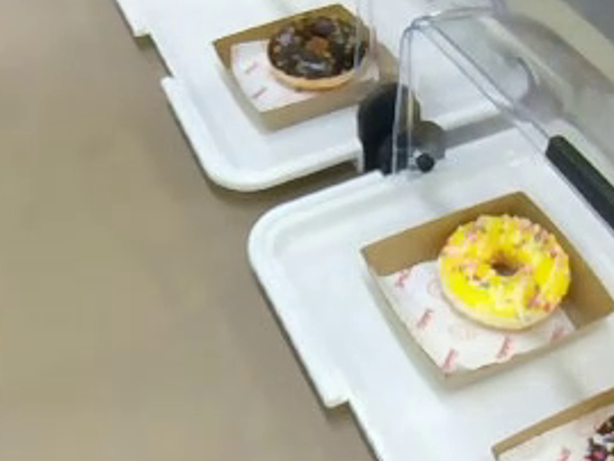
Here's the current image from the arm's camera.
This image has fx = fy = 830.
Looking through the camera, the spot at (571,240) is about 612 millimeters away.
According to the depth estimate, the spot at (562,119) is 457 millimeters from the camera.
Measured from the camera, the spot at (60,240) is 682 millimeters away.
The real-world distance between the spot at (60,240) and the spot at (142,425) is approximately 204 millimeters.
